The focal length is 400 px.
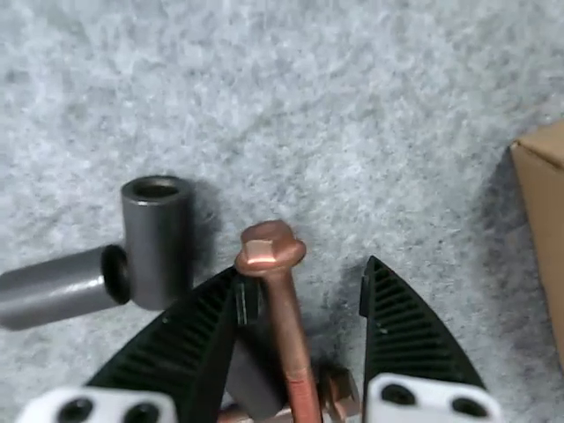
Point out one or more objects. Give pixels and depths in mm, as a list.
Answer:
- dark sleeve (156, 239): 119 mm
- copper bolt (280, 308): 121 mm

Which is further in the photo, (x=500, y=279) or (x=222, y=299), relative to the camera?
(x=500, y=279)

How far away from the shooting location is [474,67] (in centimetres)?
11.6

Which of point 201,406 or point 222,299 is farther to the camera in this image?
point 222,299

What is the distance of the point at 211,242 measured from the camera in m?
0.134

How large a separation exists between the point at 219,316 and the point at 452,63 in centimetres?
9.7

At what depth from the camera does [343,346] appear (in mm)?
153

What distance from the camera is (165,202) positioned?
0.380ft

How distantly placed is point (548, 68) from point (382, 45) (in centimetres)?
5.0

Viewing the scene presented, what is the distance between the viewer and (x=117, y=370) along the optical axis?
85 mm

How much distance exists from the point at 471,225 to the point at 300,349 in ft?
0.232

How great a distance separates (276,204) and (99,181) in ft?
0.179

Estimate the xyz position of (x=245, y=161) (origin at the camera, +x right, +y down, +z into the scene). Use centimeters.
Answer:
(-0.8, -1.4, 12.2)

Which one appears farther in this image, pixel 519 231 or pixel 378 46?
pixel 519 231

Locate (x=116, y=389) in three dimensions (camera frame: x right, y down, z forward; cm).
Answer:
(-3.1, 3.6, 8.1)

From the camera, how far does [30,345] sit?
0.145 meters

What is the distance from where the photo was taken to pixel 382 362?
88 mm

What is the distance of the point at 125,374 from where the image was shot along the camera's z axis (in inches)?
3.34
